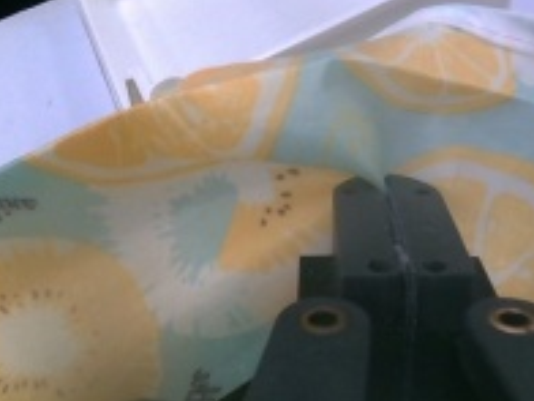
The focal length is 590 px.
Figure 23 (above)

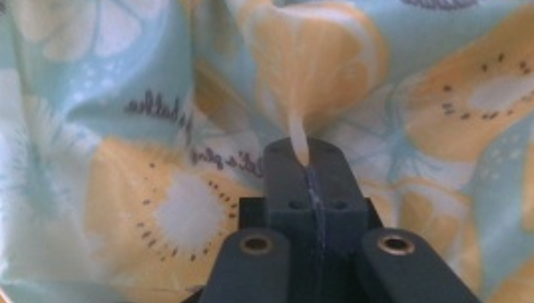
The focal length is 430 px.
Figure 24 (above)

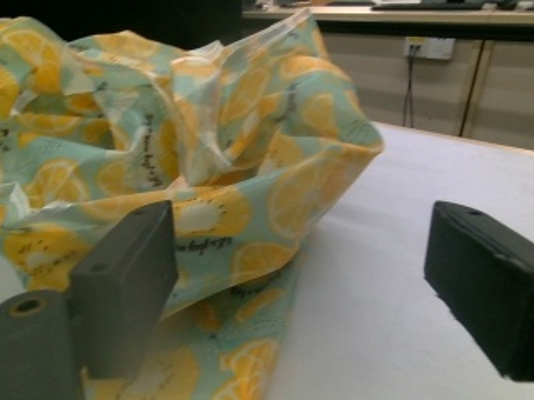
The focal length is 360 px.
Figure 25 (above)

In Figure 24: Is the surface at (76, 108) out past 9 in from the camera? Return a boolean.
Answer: False
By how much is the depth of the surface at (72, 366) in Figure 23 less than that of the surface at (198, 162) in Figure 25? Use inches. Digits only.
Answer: 3.8
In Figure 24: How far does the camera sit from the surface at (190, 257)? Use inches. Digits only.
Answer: 3.6
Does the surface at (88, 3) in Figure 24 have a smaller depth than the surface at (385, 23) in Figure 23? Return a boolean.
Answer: True
